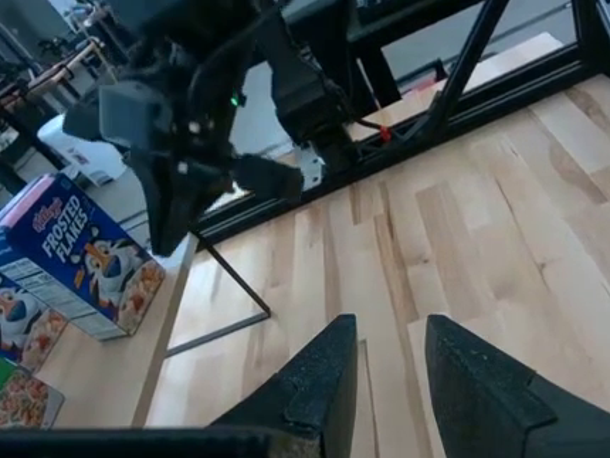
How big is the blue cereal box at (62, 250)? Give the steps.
Actual span ≈ 12.8 cm
Edge pixels: (10, 203), (140, 322)
Apparent span = √((140 - 10)² + (322 - 203)²) = 176 px
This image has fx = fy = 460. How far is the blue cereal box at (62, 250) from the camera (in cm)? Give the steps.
Distance from the camera = focal length × actual span / apparent span = 460 × 12.8 / 176 = 33.5 cm
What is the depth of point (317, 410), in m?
0.063
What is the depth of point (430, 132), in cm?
62.6
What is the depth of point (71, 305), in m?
0.351
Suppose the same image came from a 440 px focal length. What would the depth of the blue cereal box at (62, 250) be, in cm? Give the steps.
Distance from the camera = focal length × actual span / apparent span = 440 × 12.8 / 176 = 32.0 cm
